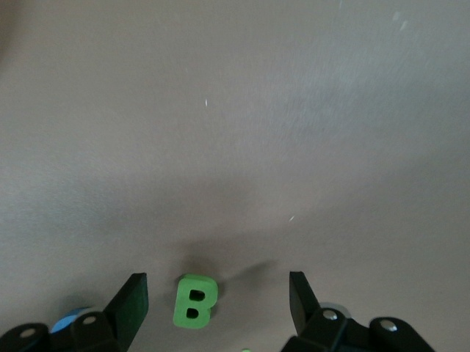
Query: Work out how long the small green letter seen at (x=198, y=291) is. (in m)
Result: Somewhere around 0.032m.
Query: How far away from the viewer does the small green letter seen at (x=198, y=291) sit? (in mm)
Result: Roughly 177mm from the viewpoint.
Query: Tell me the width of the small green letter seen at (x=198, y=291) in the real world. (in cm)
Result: roughly 2.2cm
